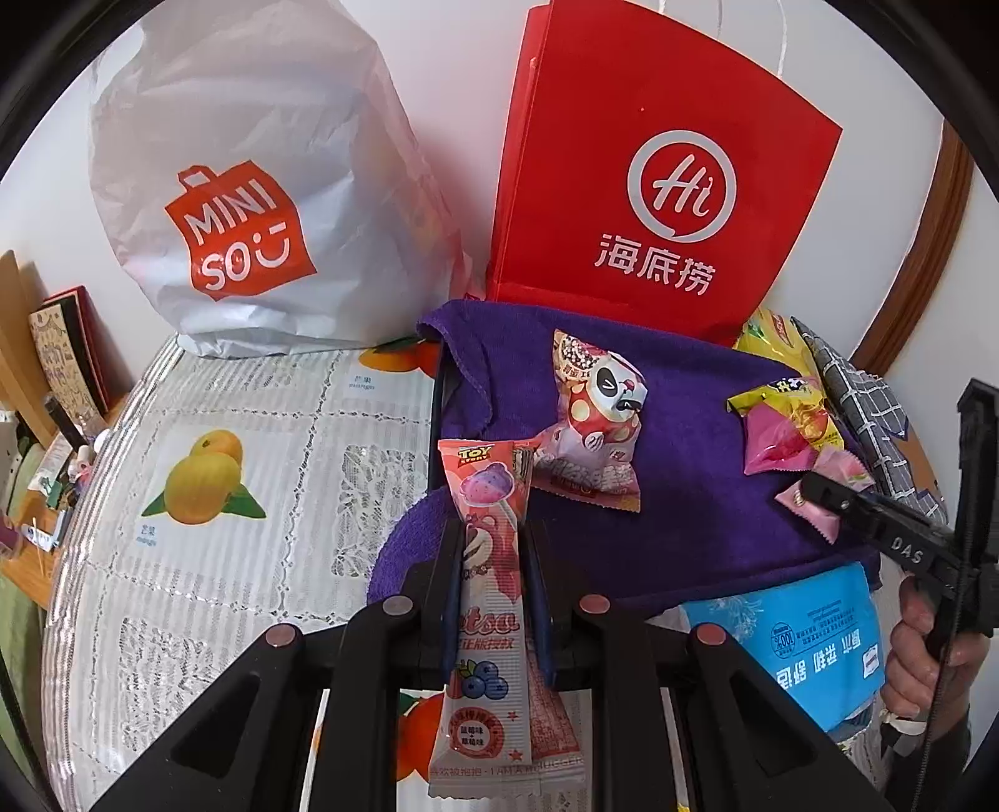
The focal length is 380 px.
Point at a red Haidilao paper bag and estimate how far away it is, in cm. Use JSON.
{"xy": [664, 170], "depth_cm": 18.5}
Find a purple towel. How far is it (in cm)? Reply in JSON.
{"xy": [709, 531], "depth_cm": 20.4}
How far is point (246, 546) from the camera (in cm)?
15.8
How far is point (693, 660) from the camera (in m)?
0.06
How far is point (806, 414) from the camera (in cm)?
21.8
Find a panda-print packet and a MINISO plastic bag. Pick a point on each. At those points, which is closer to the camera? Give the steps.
Panda-print packet: at (584, 455), depth ≈ 18.6 cm
MINISO plastic bag: at (268, 198), depth ≈ 15.0 cm
Compare the depths: 15.0 < 18.6
Closer to the camera: MINISO plastic bag
